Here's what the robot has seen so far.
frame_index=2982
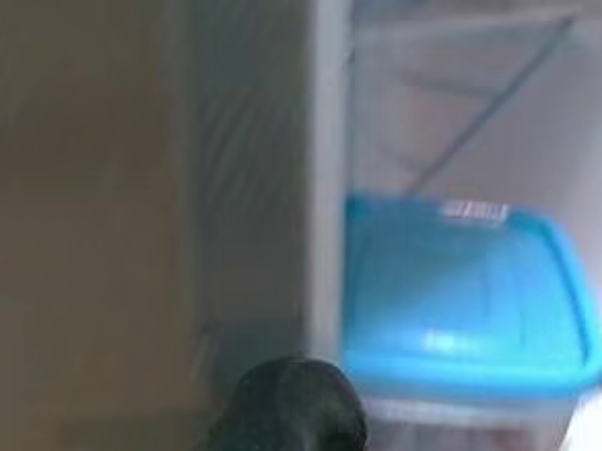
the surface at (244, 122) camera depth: 0.098 m
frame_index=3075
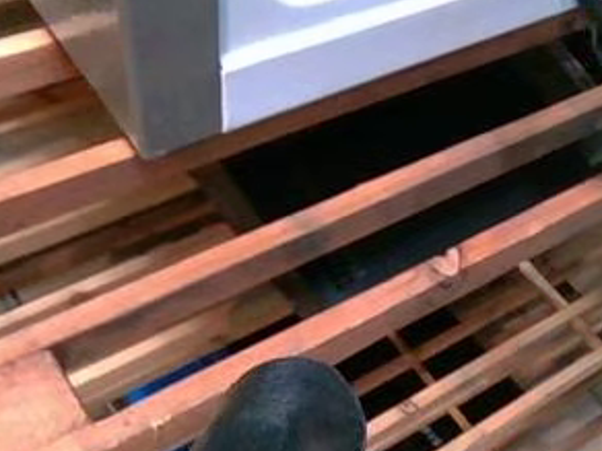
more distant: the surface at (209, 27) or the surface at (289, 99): the surface at (289, 99)
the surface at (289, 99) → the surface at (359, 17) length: 0.026 m
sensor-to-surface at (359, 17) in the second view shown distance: 0.208 m
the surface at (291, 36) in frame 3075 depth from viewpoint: 0.203 m
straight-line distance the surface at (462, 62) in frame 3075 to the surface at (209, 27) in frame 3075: 0.087 m
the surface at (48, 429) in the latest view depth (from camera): 0.175 m
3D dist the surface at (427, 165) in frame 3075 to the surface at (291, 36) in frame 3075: 0.051 m
